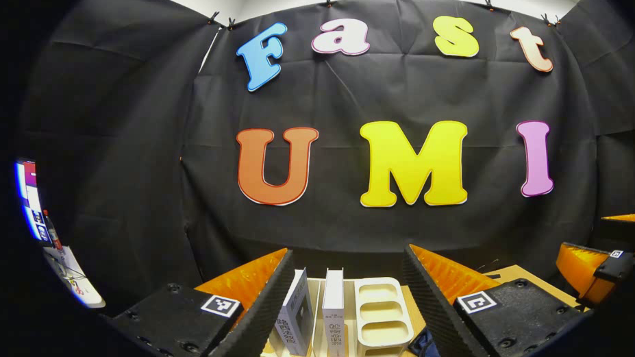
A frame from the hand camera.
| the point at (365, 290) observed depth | 38.8 cm. |
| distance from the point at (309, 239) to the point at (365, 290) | 29.3 cm. |
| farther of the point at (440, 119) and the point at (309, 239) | The point at (309, 239). |
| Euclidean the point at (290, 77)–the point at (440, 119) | 51.1 cm. |
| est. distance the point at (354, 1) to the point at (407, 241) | 102.4 cm. |
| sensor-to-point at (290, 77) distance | 66.2 cm. |
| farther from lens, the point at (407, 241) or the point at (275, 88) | The point at (275, 88). |
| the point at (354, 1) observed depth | 57.5 cm. |
